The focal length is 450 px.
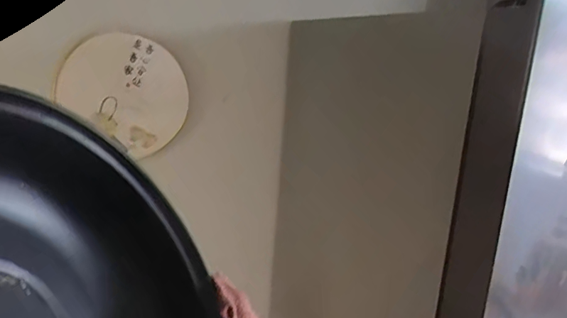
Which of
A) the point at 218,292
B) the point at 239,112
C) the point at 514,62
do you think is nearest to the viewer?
the point at 218,292

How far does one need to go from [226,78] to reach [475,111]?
0.662 m

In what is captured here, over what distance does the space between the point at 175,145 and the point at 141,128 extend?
10.0cm

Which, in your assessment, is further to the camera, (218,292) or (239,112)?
(239,112)

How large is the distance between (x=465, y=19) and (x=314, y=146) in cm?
87.0

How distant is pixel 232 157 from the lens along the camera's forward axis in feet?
4.133

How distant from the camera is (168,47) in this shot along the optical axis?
1.167m

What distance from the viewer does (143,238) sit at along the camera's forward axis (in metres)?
0.371

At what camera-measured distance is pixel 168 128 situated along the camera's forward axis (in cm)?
110.7

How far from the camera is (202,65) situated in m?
1.170

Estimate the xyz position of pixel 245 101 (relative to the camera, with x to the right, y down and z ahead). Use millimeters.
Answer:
(-102, -154, 1213)

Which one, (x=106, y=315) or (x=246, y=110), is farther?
(x=246, y=110)

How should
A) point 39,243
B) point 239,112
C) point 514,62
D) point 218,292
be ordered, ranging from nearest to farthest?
point 39,243 < point 218,292 < point 514,62 < point 239,112

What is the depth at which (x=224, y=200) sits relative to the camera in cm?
127.0

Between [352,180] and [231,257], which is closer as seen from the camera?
[352,180]

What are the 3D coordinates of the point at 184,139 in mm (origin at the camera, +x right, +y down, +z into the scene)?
(-252, -50, 1146)

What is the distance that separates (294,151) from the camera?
1646mm

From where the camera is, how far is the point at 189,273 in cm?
38.4

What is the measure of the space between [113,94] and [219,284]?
2.499 feet

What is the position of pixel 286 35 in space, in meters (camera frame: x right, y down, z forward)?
(0.009, -0.345, 1.261)

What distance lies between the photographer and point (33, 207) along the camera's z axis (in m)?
0.333

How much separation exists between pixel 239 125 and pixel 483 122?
689mm

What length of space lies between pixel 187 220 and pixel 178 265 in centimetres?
85.0
